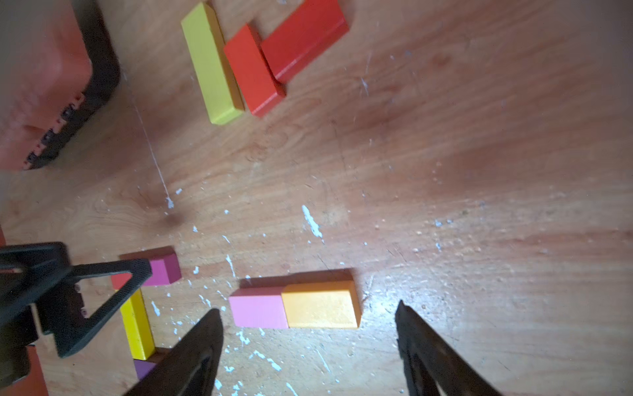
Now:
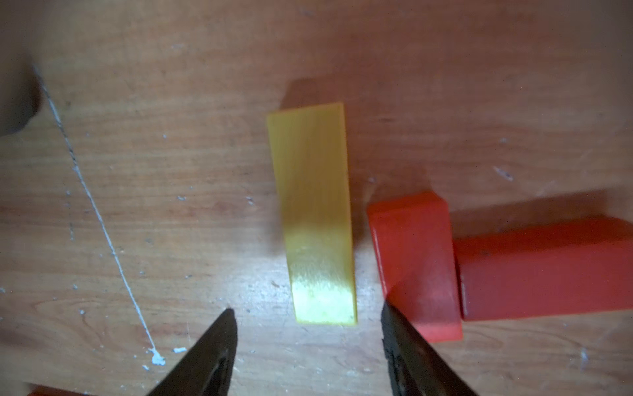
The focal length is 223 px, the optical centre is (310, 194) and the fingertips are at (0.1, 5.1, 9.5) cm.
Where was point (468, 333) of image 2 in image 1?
[301, 102]
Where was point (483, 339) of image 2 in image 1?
[310, 102]
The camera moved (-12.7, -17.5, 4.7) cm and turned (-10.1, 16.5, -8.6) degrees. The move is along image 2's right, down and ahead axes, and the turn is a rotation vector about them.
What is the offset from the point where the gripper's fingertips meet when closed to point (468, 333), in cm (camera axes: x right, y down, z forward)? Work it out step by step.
Match in image 1: (301, 102)
Lens distortion: small
With the camera's turn undone = (301, 102) rotated by (10.1, -16.5, 8.6) degrees = (250, 40)
Disparity in y = 40 − 333 = -293 px
Pixels from centre = 40 − 194 = -154 px
Depth = (focal length × move down − pixels from centre × move ahead) / disparity = (223 × (-17.5) − (-154) × 4.7) / (-293) = (-3902.5 − (-723.8)) / (-293) = -3178.7 / (-293) = 10.8 cm
Right of the camera ≈ 7.7 cm
Down from the camera ≈ 6.3 cm
Offset = (right, down, depth) − fingertips = (7.7, 6.3, 10.8) − (0.1, 5.1, 9.5) = (7.6, 1.2, 1.3) cm
Between the fingers? no
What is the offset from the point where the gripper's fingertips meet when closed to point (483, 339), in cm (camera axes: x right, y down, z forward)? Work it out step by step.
Match in image 1: (310, 102)
Lens distortion: small
With the camera's turn undone = (310, 102) rotated by (10.1, -16.5, 8.6) degrees = (260, 43)
Disparity in y = 43 − 339 = -296 px
Pixels from centre = 43 − 194 = -151 px
Depth = (focal length × move down − pixels from centre × move ahead) / disparity = (223 × (-17.5) − (-151) × 4.7) / (-296) = (-3902.5 − (-709.7)) / (-296) = -3192.8 / (-296) = 10.8 cm
Right of the camera ≈ 8.4 cm
Down from the camera ≈ 6.6 cm
Offset = (right, down, depth) − fingertips = (8.4, 6.6, 10.8) − (0.1, 5.1, 9.5) = (8.3, 1.5, 1.3) cm
Between the fingers? no
